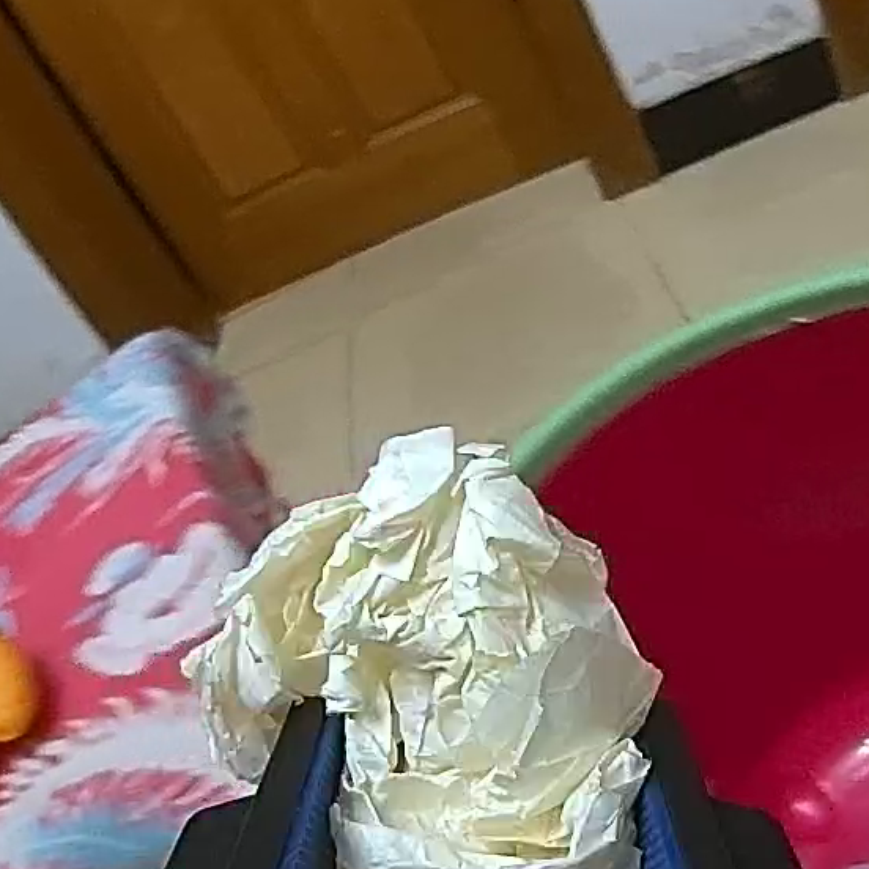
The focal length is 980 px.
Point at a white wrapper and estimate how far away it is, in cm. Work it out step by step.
Location: (474, 650)
Endpoints: (337, 845), (605, 590)
Size in pixels = √((605 - 337)² + (845 - 590)²) = 370 px
Physical size ≈ 4.1 cm
Depth = focal length × physical size / size in pixels = 980 × 4.1 / 370 = 10.9 cm
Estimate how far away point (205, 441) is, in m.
0.41
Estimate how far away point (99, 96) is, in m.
1.60
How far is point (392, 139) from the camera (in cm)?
169.3
